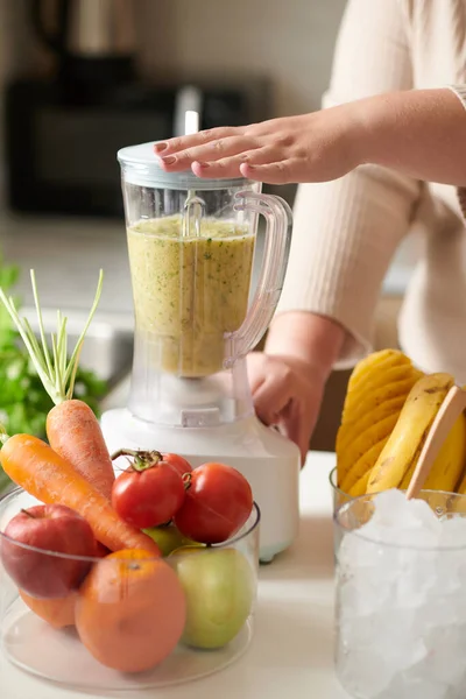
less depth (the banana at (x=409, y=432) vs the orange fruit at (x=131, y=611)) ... The orange fruit.
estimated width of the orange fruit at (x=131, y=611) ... 0.08m.
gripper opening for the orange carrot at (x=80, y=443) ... 0.04m.
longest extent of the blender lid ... 0.11m.
